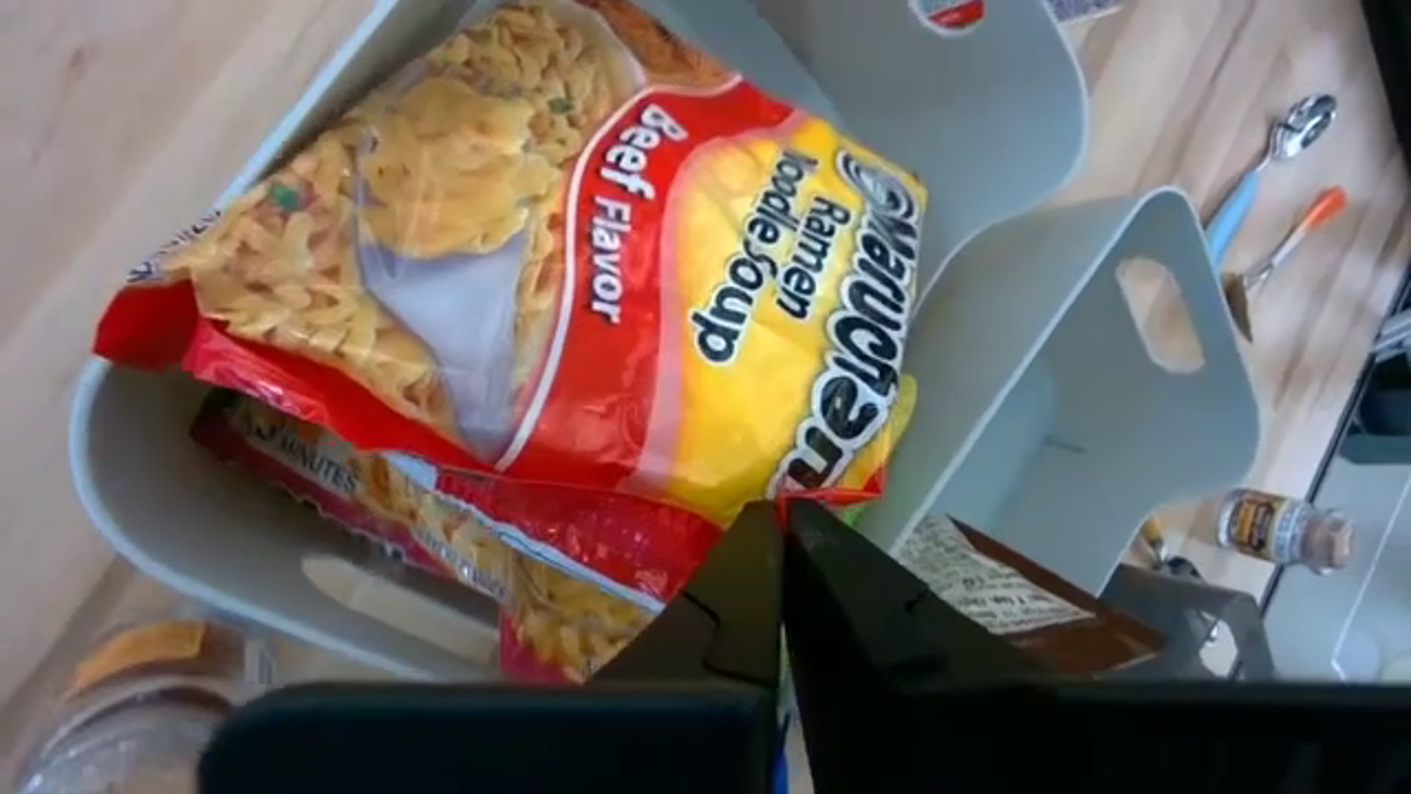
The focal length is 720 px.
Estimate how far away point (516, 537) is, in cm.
11.7
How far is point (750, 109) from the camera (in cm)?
14.2
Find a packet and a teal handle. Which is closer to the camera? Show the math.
Packet: at (561, 283), depth: about 10.9 cm
Teal handle: at (1222, 228), depth: about 36.6 cm
Compare the depths: 10.9 < 36.6
Answer: packet
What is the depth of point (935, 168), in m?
0.212
